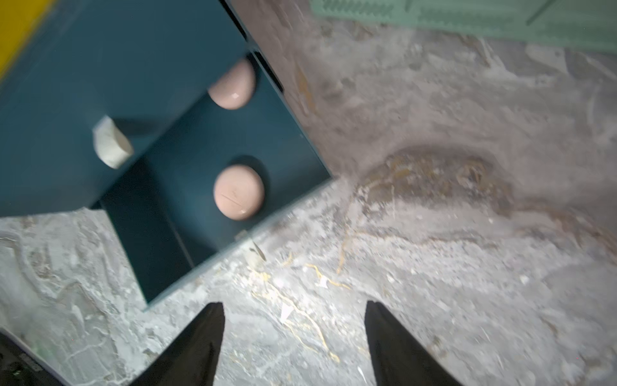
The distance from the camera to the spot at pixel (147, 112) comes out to 133mm.
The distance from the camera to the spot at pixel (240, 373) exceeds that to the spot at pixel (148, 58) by 119mm.
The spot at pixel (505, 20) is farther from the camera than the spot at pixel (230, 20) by 42mm.
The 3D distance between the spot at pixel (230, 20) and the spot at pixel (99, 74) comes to 68mm.
